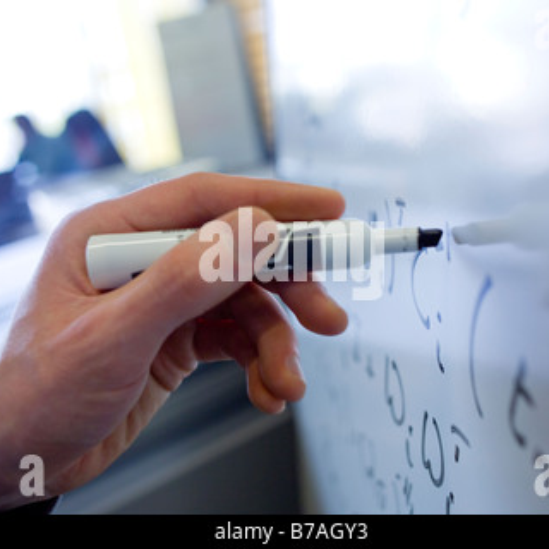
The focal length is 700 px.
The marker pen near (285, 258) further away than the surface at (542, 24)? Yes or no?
yes
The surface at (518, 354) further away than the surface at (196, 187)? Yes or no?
no
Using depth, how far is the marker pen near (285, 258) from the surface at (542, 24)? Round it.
11 centimetres
